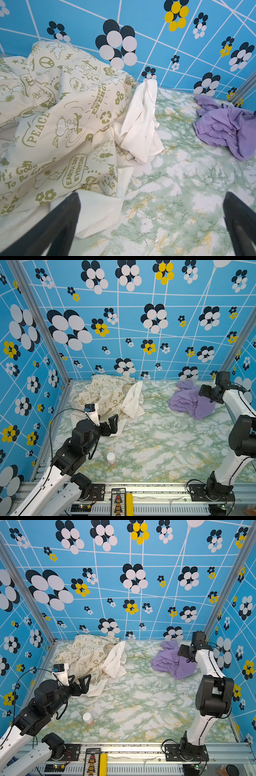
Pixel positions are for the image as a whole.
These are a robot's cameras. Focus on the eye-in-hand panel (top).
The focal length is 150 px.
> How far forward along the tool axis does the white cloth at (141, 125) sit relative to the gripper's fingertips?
~29.2 centimeters.
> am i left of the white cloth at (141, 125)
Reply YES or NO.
NO.
